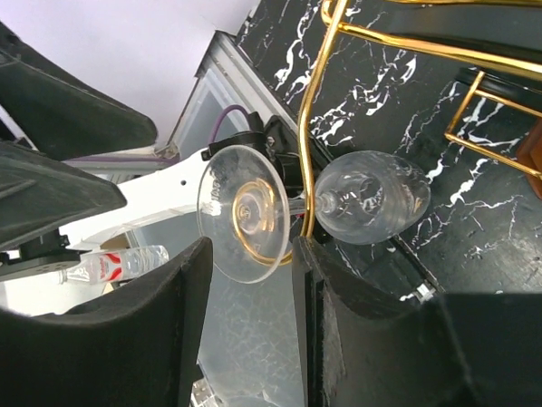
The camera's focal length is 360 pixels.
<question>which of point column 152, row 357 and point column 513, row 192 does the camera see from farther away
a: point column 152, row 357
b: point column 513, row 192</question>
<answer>b</answer>
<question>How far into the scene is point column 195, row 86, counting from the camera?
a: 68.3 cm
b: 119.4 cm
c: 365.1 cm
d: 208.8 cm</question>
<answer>a</answer>
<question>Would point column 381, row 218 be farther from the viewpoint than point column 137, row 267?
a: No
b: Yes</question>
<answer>a</answer>
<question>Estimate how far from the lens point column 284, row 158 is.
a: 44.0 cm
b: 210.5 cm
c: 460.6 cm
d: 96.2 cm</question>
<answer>a</answer>
